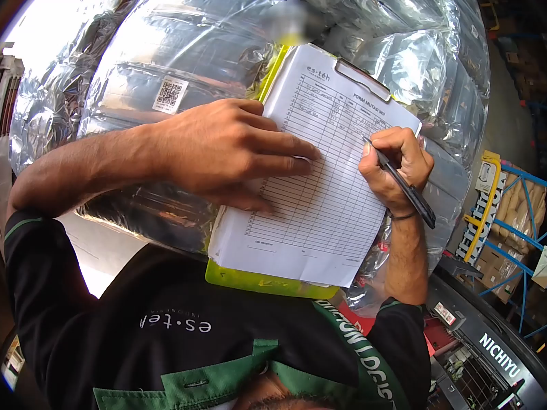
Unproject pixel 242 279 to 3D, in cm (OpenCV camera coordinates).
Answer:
(-4.6, 10.8, 29.2)

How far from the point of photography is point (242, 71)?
190mm

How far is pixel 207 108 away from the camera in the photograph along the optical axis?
16.6 centimetres

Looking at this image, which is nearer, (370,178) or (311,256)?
(370,178)

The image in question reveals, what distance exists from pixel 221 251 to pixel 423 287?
0.343 meters

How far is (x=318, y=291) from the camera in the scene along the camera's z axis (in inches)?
12.82

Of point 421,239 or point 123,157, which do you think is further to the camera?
point 421,239

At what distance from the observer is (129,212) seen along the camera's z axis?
22.0cm

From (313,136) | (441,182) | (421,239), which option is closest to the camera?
(313,136)

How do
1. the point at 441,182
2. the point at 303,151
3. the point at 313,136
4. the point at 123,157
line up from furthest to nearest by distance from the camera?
the point at 441,182 → the point at 313,136 → the point at 303,151 → the point at 123,157

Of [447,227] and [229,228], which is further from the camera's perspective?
[447,227]

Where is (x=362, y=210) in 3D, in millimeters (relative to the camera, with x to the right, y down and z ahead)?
(122, 8, 274)

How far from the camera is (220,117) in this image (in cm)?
16.2

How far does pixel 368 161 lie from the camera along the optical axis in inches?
8.55

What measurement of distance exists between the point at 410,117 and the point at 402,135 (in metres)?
0.104

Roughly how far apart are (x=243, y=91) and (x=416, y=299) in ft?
1.373

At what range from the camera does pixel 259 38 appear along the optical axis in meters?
0.185

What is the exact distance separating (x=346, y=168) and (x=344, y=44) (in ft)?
1.544

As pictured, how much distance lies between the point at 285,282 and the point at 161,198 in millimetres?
214

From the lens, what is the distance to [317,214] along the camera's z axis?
0.857 ft

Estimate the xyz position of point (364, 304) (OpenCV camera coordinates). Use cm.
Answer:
(19.2, 21.4, 38.2)

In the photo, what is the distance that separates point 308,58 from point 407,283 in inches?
14.43

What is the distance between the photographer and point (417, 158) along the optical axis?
184 mm
